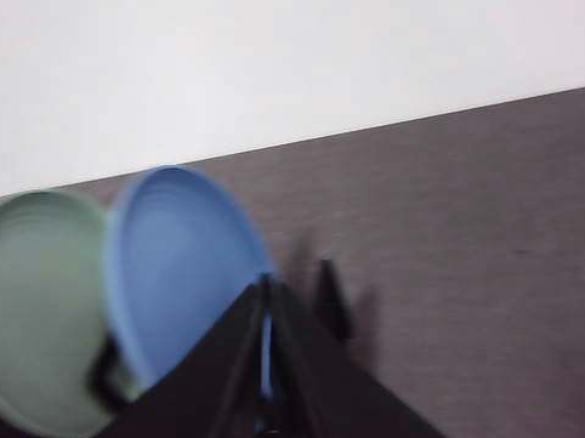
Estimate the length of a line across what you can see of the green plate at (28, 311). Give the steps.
Real size ≈ 18.0 cm
Edges: (25, 193), (31, 432)
Size in pixels = √((31 − 25)² + (432 − 193)²) = 239 px
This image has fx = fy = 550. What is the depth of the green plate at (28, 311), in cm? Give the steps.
Distance = focal length × real size ÷ size in pixels = 550 × 18.0 ÷ 239 = 41.4 cm
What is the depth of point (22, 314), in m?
0.42
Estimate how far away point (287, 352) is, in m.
0.09
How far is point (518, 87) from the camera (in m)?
0.70
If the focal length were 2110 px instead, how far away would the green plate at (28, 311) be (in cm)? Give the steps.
Distance = focal length × real size ÷ size in pixels = 2110 × 18.0 ÷ 239 = 158.9 cm
